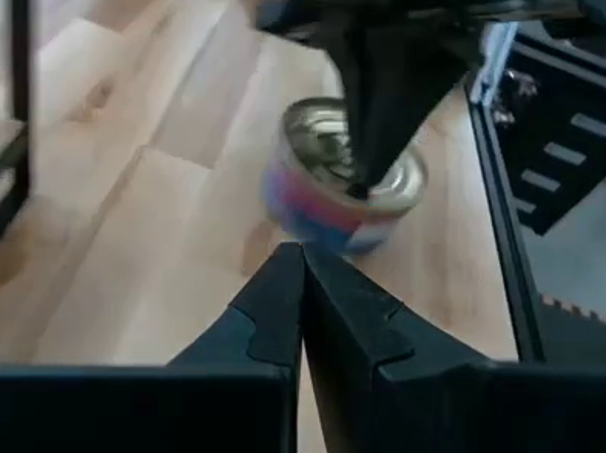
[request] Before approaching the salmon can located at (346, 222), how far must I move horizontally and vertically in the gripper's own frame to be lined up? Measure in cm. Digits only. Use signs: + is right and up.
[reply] (+3.2, -4.9)
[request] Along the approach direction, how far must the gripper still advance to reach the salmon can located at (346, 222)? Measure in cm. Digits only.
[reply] 12.8
